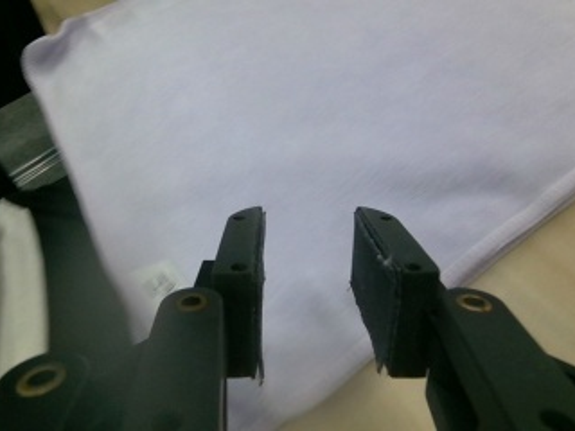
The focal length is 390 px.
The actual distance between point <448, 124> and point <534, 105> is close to 4.6 cm.
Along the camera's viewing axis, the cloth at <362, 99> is 24.2 cm out.
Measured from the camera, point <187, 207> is 22.7 cm away.
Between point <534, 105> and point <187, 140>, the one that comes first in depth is point <534, 105>.
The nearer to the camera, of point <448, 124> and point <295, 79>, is point <448, 124>.
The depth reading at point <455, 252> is 18.3 cm.
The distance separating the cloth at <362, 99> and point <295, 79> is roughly 5.0 cm.
